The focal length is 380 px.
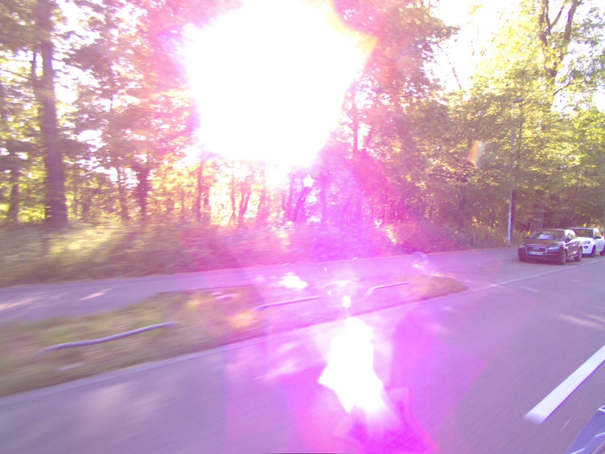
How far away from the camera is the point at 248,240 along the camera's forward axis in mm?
11861

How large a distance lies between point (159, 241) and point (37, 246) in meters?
2.56

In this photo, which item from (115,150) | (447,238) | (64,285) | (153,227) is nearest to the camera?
(64,285)

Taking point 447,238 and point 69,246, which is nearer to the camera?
point 69,246

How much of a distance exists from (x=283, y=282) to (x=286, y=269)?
193cm

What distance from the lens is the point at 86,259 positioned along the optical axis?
28.0 ft

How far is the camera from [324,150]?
1349cm

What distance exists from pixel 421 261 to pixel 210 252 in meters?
7.51

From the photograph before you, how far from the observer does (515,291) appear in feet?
27.9

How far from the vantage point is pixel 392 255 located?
14860 millimetres

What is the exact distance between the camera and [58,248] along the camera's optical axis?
8.62 m

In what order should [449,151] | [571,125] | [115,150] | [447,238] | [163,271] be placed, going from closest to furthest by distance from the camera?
[163,271], [115,150], [447,238], [449,151], [571,125]

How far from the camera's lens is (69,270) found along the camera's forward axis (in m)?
8.16

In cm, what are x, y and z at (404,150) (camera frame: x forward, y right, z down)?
(1541, 421, -305)

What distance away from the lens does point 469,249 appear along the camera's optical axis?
18840 millimetres

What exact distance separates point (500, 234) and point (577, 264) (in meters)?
7.51

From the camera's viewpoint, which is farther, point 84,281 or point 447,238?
point 447,238

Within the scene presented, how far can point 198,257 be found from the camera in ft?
33.1

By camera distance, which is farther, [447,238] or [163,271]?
[447,238]

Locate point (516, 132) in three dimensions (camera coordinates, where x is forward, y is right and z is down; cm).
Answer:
(2179, 1259, -535)

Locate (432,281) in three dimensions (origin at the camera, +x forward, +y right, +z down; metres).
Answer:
(8.90, 3.10, 1.25)

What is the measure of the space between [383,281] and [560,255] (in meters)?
10.00

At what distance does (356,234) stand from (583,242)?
39.9 feet
